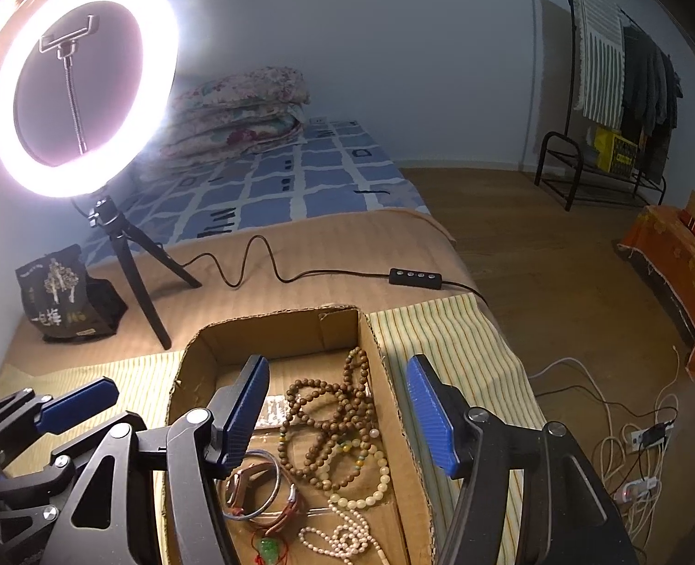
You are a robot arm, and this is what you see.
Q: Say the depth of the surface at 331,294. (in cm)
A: about 36.4 centimetres
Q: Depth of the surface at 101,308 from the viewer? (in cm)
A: about 30.3 centimetres
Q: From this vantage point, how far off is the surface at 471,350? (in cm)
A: about 28.0 centimetres
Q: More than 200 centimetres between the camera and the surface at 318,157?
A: no
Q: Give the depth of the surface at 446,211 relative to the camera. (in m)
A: about 1.165 metres
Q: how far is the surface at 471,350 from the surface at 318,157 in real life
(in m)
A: about 0.761 metres
